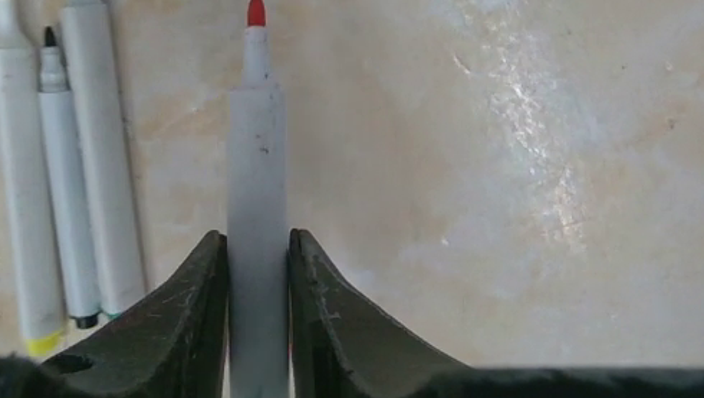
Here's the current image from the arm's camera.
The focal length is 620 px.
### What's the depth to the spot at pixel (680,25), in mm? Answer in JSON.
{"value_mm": 163}

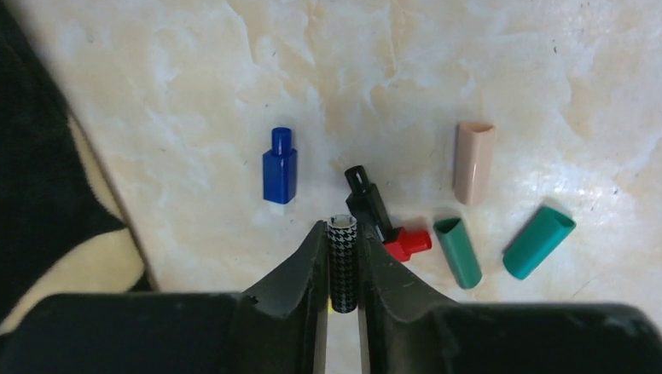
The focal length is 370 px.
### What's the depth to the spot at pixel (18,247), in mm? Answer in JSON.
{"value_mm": 191}

